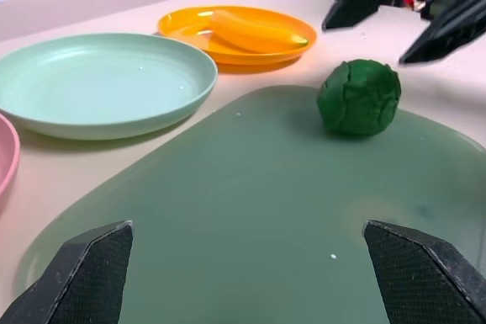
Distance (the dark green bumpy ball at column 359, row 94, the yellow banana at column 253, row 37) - 22 cm
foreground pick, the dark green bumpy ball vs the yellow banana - the dark green bumpy ball
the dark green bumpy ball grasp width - 6 cm
